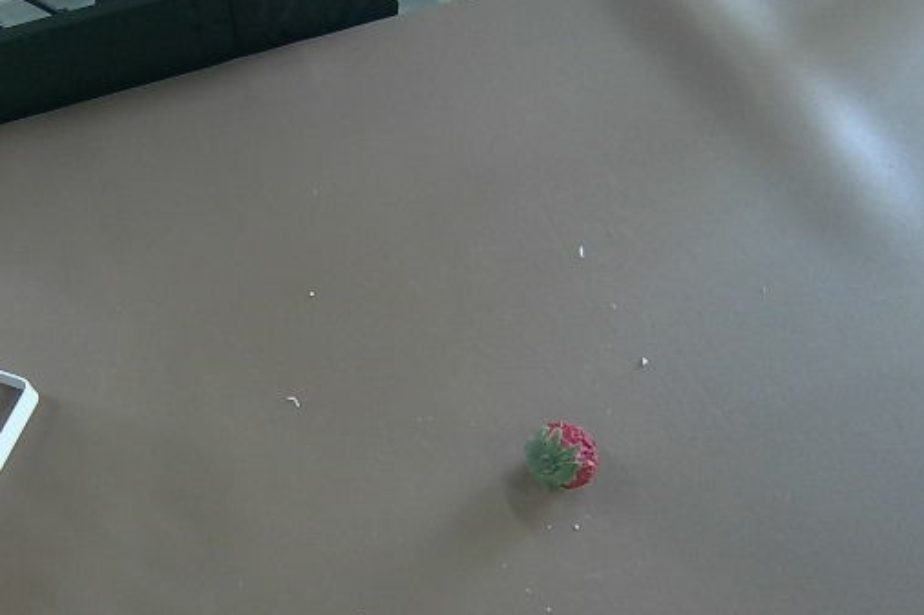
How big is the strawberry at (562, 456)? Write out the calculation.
Real size ≈ 3.1 cm
Endpoints: (526, 456), (598, 456)
Size in pixels = 598 - 526 = 72 px
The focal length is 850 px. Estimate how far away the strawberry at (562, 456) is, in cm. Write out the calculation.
Depth = focal length * real size / size in pixels = 850 * 3.1 / 72 = 36.6 cm
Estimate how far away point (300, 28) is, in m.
0.53
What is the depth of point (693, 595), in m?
0.38
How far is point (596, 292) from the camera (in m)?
0.45
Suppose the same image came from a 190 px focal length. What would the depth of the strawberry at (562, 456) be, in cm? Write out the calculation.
Depth = focal length * real size / size in pixels = 190 * 3.1 / 72 = 8.2 cm
